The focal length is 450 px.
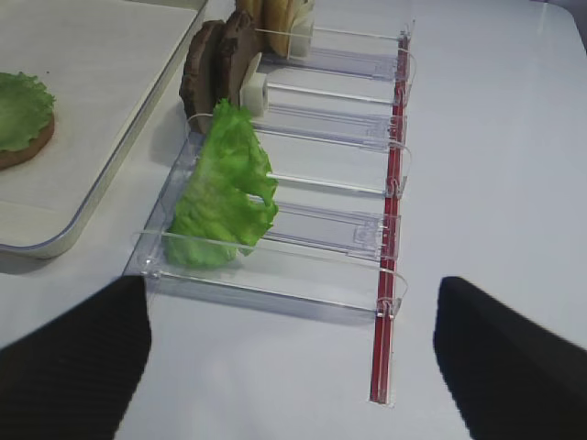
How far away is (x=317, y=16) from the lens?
52.6 cm

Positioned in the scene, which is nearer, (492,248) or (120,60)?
(492,248)

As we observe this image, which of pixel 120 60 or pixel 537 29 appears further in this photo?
pixel 537 29

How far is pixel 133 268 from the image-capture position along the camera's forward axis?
1.054 ft

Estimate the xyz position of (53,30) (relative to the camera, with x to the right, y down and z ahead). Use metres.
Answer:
(-0.264, -0.191, 0.491)

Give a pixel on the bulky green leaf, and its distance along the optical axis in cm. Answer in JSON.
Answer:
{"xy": [222, 188], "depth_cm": 29.0}

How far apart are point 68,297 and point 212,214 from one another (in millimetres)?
114

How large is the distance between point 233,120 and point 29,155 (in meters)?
0.204

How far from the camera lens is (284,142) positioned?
403 millimetres

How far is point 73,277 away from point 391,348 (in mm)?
223

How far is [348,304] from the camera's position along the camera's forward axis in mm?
310

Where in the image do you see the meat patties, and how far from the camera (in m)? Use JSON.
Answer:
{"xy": [201, 73], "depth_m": 0.333}

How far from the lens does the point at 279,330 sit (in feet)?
0.977

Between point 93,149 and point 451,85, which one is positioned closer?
point 93,149

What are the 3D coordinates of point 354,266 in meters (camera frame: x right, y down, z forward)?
(0.043, 0.044, 0.329)

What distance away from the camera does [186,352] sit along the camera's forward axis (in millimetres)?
287

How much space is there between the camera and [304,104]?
43.4 centimetres

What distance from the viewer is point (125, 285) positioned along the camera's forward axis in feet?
0.362

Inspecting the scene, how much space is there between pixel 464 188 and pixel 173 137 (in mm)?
257
